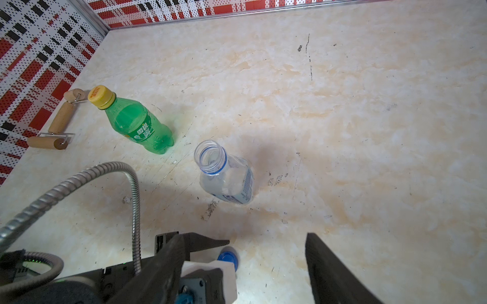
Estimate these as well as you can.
Pulling a string tight with the blue cap at pixel 227,255 as the anchor and the yellow cap at pixel 100,96 as the far end, which way does it stretch in the image, right or left?
Answer:
Left.
To separate the green bottle at pixel 132,120 from the gripper, is it good advice to move the green bottle at pixel 132,120 toward the camera image's left?
Answer:
Yes.
If the photo were cut vertically halfway between the blue cap at pixel 227,255 and the yellow cap at pixel 100,96, would the blue cap at pixel 227,255 be on the right or left piece?
Answer:
Right.
